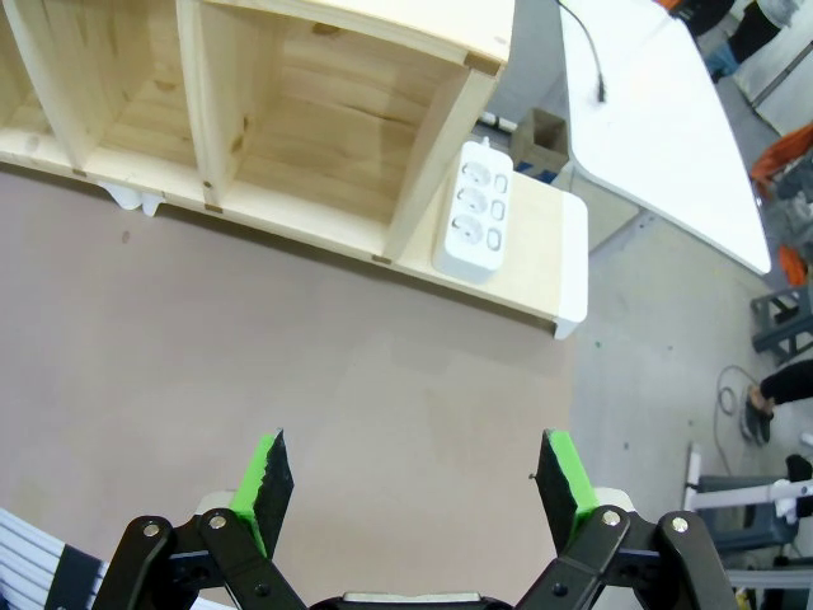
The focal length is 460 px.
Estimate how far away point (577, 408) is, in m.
1.61
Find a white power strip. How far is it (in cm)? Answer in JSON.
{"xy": [470, 248], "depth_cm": 48.7}
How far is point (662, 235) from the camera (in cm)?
209.9
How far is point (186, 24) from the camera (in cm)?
23.8
